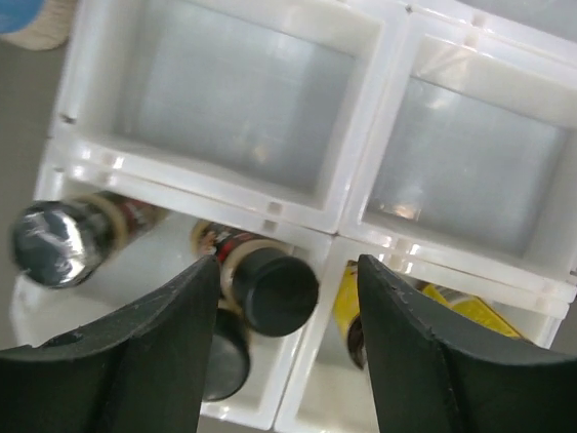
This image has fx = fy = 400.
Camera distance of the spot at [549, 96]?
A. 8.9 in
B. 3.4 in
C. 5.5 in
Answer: A
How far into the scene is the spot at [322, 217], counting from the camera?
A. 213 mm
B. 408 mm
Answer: A
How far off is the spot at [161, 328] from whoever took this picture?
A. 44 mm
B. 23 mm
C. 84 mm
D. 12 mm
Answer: C
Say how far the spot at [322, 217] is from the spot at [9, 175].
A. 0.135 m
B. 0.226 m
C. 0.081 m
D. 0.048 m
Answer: B
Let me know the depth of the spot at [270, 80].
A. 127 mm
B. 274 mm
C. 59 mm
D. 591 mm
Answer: B
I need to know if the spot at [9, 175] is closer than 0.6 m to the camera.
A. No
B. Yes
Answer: B
